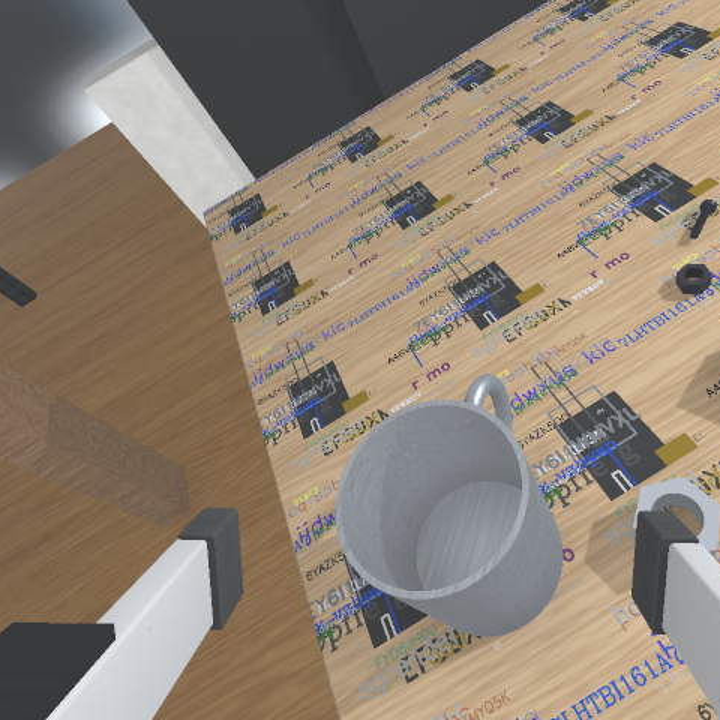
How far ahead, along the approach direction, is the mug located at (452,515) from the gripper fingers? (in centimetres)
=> 17.2
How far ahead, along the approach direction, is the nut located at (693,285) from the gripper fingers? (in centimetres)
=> 22.7
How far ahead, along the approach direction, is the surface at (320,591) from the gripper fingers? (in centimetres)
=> 16.8
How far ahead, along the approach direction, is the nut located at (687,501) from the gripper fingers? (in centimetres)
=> 12.9
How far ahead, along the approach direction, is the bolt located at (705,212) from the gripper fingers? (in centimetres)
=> 27.0
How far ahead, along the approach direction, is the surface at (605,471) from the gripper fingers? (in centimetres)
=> 16.6
